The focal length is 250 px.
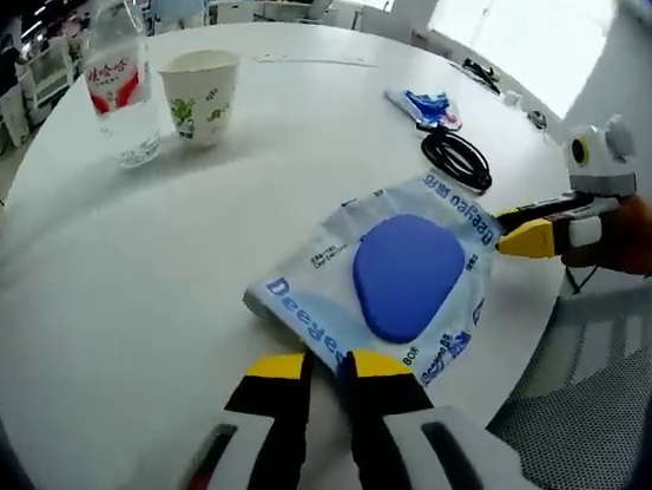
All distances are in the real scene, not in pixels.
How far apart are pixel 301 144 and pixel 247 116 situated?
0.077m

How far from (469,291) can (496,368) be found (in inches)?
2.85

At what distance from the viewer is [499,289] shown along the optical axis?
19.0cm

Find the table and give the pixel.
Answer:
[122,292]

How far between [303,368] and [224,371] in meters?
0.052

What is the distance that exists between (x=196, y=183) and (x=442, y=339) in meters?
0.214

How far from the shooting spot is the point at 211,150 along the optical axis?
0.197m

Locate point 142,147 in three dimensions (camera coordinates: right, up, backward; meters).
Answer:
(-0.159, 0.083, -0.159)

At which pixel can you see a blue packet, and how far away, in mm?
(426, 106), 330 mm

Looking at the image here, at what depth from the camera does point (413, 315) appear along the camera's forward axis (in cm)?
14.4

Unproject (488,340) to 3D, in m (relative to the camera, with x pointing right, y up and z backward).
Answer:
(0.131, -0.078, -0.159)

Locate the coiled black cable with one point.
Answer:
(456, 158)

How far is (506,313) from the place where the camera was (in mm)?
178

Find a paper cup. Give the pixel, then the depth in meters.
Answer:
(203,97), 0.149 meters

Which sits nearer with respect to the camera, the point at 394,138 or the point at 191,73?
the point at 191,73

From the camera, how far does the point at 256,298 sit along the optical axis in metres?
0.129

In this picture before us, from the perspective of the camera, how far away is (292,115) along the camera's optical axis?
10.05 inches

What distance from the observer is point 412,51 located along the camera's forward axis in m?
0.849

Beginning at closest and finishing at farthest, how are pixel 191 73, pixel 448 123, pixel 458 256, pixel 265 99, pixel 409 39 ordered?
pixel 191 73, pixel 458 256, pixel 265 99, pixel 448 123, pixel 409 39

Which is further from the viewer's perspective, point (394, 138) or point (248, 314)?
point (394, 138)

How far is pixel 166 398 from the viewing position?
9.6cm
